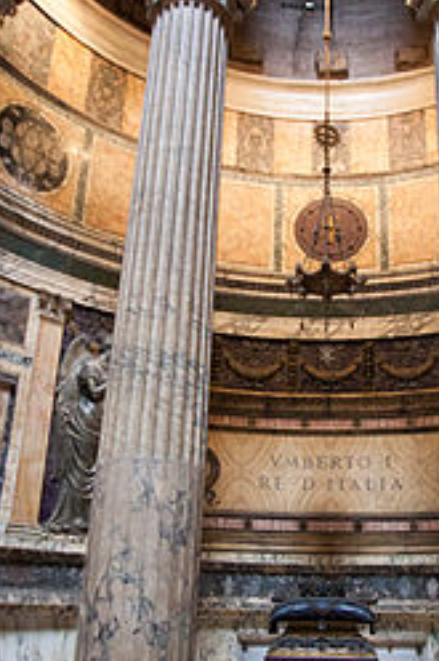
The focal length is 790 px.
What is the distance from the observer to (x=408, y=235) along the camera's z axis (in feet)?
38.0

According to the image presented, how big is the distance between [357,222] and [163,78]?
535cm

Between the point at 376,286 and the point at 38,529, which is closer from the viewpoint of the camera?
the point at 38,529

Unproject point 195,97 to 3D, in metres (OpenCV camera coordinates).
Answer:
(-0.19, -2.07, 7.17)

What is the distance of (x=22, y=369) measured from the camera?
9187 mm

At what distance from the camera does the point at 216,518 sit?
10.4m

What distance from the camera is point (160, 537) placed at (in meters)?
5.74

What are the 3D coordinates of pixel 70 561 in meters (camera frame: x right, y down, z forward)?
(-1.61, 2.53, 8.79)

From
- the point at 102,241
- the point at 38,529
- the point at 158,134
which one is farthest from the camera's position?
the point at 102,241

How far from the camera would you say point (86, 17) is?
11355 millimetres

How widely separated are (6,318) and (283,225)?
466 centimetres

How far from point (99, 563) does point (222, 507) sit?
15.8 feet

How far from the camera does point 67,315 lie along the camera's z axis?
32.2 ft

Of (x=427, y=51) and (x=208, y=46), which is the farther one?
(x=427, y=51)

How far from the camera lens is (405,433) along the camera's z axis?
10.5m

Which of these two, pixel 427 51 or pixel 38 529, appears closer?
pixel 38 529

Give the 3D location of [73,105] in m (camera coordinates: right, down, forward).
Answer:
(-1.92, -2.99, 10.89)

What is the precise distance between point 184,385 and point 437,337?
215 inches

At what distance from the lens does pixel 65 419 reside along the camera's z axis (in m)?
9.32

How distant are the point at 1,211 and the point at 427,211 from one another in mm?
6025

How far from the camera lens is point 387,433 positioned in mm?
10634

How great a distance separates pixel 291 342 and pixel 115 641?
6288 mm

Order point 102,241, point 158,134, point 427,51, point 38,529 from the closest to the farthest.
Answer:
point 158,134 < point 38,529 < point 102,241 < point 427,51
